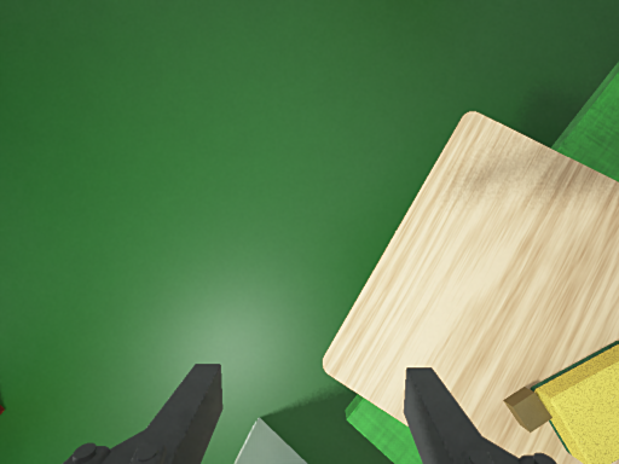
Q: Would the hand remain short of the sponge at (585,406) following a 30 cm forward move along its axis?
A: nope
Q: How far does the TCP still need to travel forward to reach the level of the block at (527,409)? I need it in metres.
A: Approximately 0.17 m.
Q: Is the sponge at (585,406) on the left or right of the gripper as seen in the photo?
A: Right, judging by the image.
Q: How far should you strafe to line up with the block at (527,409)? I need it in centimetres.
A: My estimate is 21 cm right.
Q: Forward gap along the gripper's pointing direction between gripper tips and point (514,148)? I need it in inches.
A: Looks like 11 in.
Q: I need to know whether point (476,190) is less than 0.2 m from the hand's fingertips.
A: nope
